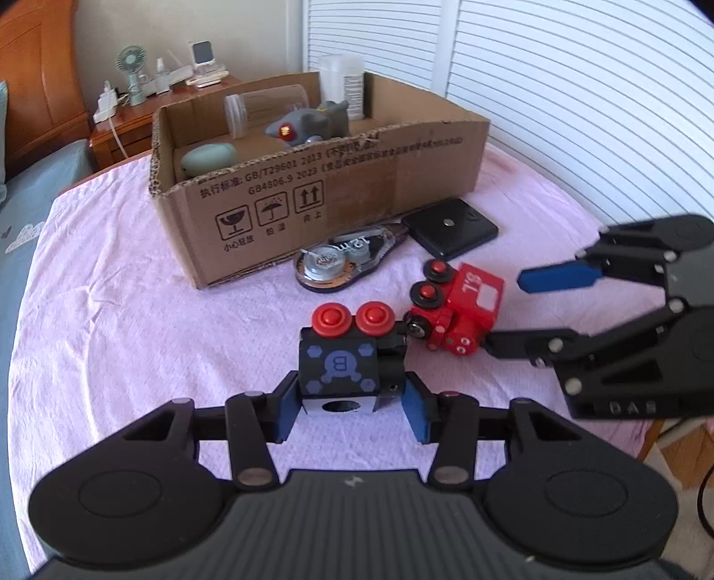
1. How far is the point at (249, 196) from me, looking through this camera? Tell me briefly.
I'd say 17.4 centimetres.
2. How far is the point at (95, 184) from me, looking through this camera? Tell me briefly.
I'd say 30.3 centimetres.
3. How far is the point at (116, 344) from me, looking through this camera? Tell me briefly.
I'd say 17.5 centimetres.
4. How far is the point at (422, 327) from me, looking through this camera? Tell me briefly.
I'd say 16.8 centimetres.
5. How far is the point at (487, 169) from me, looking through this camera? Tell me briefly.
I'd say 32.8 centimetres.
